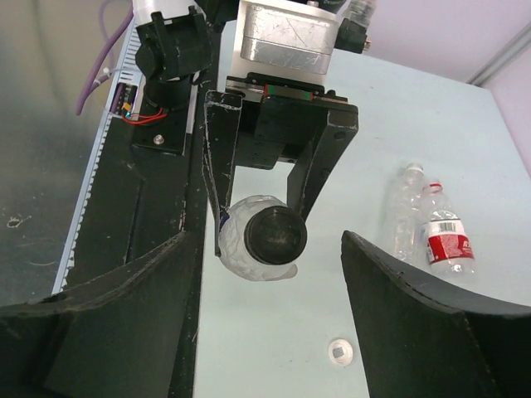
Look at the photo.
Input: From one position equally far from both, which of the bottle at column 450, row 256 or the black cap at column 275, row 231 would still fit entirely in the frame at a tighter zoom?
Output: the black cap
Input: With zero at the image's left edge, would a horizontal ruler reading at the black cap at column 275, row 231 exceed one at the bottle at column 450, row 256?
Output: no
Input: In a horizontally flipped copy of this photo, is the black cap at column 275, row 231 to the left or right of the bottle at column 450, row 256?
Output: right
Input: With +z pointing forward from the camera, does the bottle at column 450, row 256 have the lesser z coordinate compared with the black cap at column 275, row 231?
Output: no
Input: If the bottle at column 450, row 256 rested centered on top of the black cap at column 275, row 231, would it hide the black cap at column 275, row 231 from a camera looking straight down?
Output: yes
